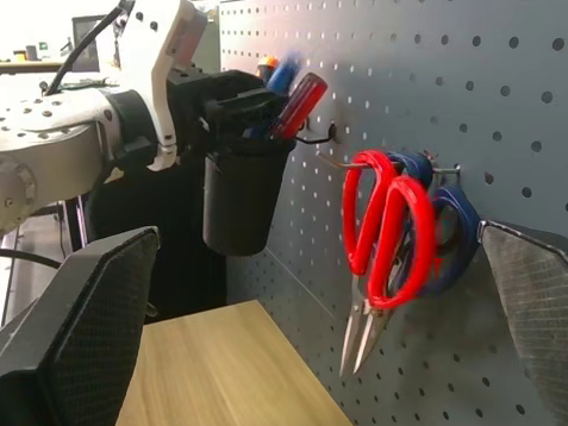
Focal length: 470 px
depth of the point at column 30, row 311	6.9 cm
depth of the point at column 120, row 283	8.3 cm
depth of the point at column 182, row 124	30.9 cm
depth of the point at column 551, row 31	20.7 cm
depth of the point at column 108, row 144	28.9 cm
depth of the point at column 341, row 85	36.9 cm
